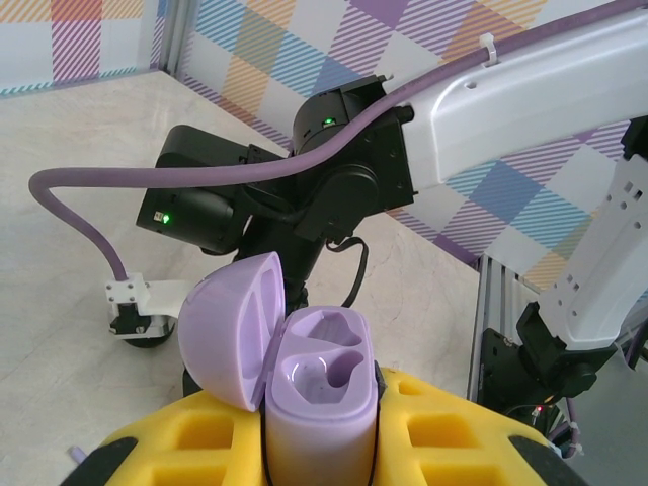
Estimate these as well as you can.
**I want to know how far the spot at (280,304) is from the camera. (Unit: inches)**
3.8 in

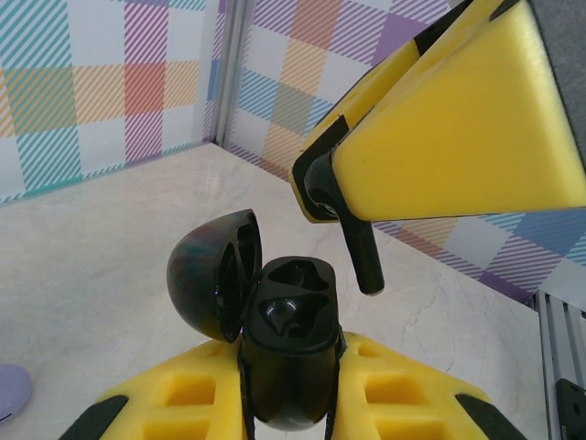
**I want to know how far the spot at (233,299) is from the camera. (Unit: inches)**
3.0 in

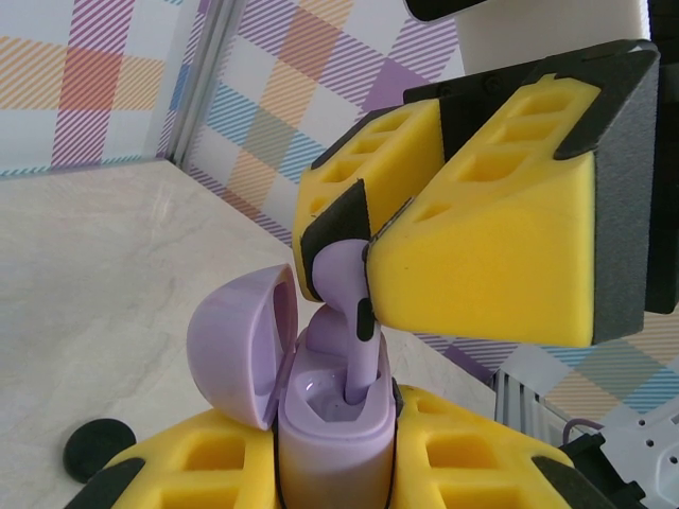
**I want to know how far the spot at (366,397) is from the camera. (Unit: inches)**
2.9 in

